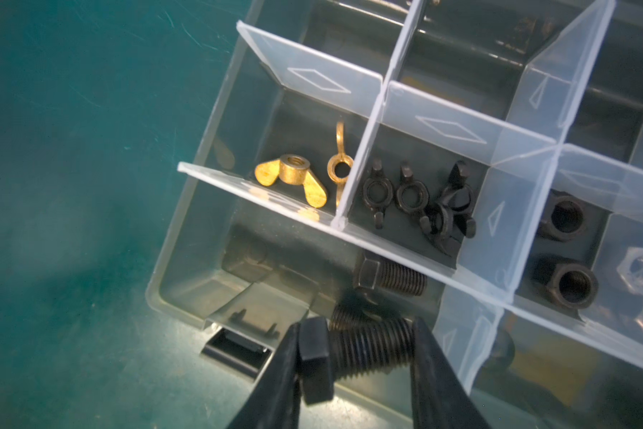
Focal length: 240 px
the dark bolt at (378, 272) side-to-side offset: Right 15 mm.
